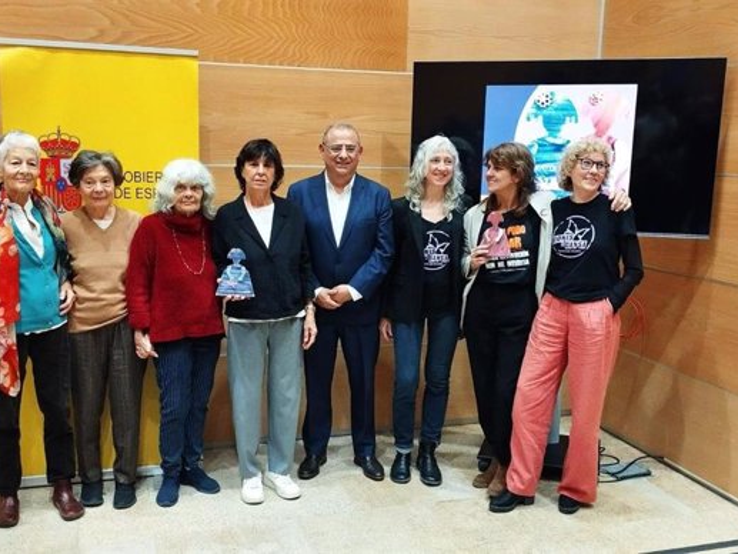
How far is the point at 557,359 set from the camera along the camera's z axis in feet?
10.7

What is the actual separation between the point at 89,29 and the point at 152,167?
0.72 m

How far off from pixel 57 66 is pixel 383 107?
163 cm

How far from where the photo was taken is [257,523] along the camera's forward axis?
10.5ft

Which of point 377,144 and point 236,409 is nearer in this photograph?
point 236,409

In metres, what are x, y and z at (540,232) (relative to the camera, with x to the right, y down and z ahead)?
(0.74, -0.19, 3.30)

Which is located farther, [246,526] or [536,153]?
[536,153]

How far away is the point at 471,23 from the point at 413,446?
2287 millimetres

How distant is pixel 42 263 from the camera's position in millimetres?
2988

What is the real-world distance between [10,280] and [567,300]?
222 cm

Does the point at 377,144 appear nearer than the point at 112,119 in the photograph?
No

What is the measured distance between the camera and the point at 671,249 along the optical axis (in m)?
3.88

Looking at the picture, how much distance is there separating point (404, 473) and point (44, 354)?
170cm

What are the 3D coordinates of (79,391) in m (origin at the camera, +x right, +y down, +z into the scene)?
(-1.25, 0.50, 3.25)

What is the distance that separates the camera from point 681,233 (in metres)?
3.54

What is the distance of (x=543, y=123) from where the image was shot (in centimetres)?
372

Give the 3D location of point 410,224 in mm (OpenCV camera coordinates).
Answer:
(187, -236, 3442)

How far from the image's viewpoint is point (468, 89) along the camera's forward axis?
12.4 ft

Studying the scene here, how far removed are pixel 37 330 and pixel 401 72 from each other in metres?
2.26

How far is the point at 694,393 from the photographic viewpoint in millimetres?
3769

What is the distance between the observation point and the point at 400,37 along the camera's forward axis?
159 inches
